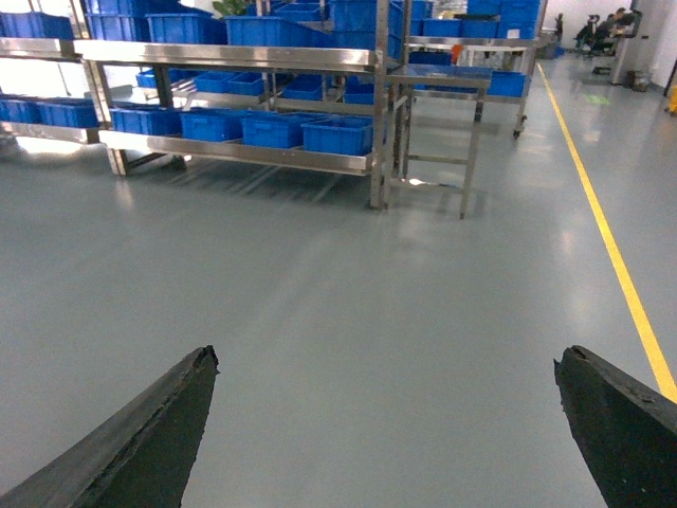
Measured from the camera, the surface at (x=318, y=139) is 2.42m away.
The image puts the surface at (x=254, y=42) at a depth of 2.32m.
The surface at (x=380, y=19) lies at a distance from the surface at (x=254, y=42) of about 0.70m.
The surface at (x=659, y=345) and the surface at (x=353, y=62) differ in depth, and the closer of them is the surface at (x=659, y=345).
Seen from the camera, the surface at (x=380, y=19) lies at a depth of 2.11m.
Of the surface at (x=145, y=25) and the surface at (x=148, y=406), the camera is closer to the surface at (x=148, y=406).
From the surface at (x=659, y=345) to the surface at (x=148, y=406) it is 1.94m.
